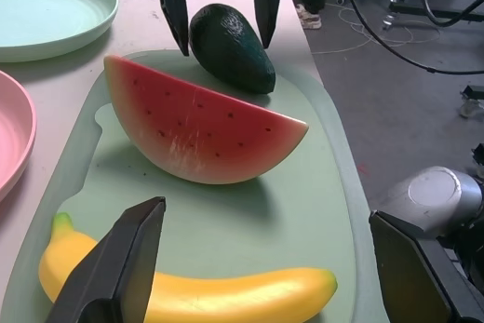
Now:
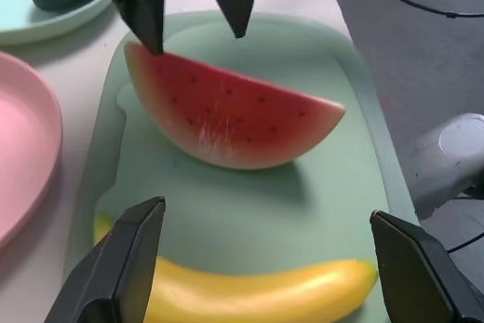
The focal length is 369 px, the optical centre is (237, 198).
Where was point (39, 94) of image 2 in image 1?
[18, 104]
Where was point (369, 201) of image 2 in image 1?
[334, 223]
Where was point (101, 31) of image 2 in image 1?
[90, 58]
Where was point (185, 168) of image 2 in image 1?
[154, 181]
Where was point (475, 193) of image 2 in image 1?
[443, 242]
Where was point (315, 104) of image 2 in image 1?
[280, 120]
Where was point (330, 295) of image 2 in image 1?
[288, 302]
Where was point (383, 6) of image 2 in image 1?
[361, 79]
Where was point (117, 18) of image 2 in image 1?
[105, 49]
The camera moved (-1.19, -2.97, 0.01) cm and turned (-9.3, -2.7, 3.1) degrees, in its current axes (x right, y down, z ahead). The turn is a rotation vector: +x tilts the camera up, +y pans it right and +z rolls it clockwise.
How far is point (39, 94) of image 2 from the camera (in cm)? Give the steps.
In image 1: (18, 104)
Lens distortion: small
Without the rotation = (18, 104) rotated by (9.3, 2.7, -3.1) degrees = (24, 53)
Parallax in y = 53 - 94 = -41 px
Pixels from centre = 53 - 198 = -145 px
Depth = (focal length * move down - pixels from centre * move ahead) / parallax = (369 * (-2.97) - (-145) * 0.01) / (-41) = (-1095.93 - (-1.45)) / (-41) = -1094.48 / (-41) = 26.7 cm
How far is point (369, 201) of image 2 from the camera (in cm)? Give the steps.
In image 1: (334, 223)
Lens distortion: small
Without the rotation = (334, 223) rotated by (9.3, 2.7, -3.1) degrees = (353, 157)
Parallax in y = 157 - 201 = -44 px
Pixels from centre = 157 - 198 = -41 px
Depth = (focal length * move down - pixels from centre * move ahead) / parallax = (369 * (-2.97) - (-41) * 0.01) / (-44) = (-1095.93 - (-0.41)) / (-44) = -1095.52 / (-44) = 24.9 cm
